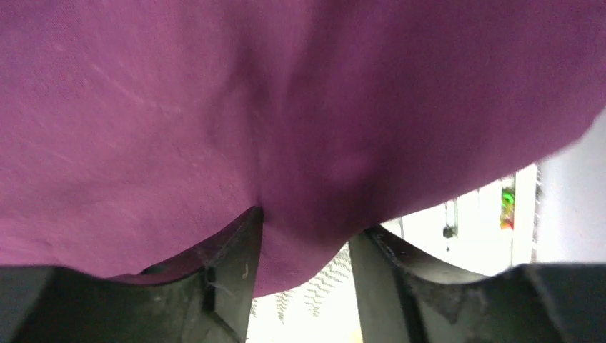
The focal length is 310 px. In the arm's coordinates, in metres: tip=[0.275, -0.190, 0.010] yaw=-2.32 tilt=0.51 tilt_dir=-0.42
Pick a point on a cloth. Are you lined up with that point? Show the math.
Cloth: pixel (335, 111)
Going straight down, the gripper lands at: (304, 212)
Offset right in the image ≈ 0.015 m
Offset up in the image ≈ 0.050 m
Image right, in the arm's axes = (cos(yaw), sin(yaw)) = (cos(-2.32), sin(-2.32)) = (-0.681, -0.732)
Image up, in the arm's axes = (-sin(yaw), cos(yaw)) = (0.732, -0.681)
Move = offset right × image right + offset up × image up = 0.015 × (-0.681, -0.732) + 0.050 × (0.732, -0.681) = (0.026, -0.045) m
Goal = tip + move = (0.275, -0.190) + (0.026, -0.045) = (0.301, -0.235) m
Distance to move = √(0.026² + (-0.045)²) = 0.052 m
Lined up (within 0.02 m)? 0.052 ≥ 0.02, so no
